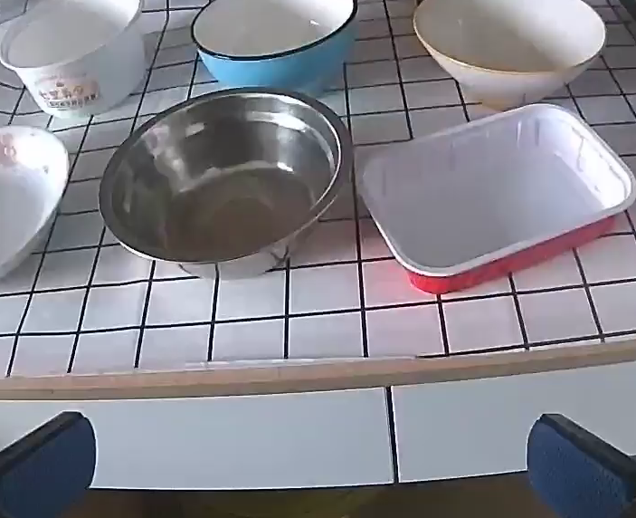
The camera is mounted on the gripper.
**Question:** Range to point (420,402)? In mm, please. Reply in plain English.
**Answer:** The estimated depth of point (420,402) from the camera is 412 millimetres.

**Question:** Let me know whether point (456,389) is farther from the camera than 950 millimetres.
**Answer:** No

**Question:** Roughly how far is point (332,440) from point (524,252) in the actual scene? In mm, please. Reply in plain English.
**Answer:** The distance separating point (332,440) and point (524,252) is roughly 175 millimetres.

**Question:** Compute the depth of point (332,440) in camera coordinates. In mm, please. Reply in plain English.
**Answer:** From the lens, point (332,440) is about 442 millimetres away.

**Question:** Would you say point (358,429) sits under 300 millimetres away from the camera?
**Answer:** No

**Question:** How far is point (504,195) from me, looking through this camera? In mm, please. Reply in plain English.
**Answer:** Looking through the camera, point (504,195) is about 464 millimetres away.

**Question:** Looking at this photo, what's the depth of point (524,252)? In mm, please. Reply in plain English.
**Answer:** Point (524,252) sits 410 millimetres from the camera.

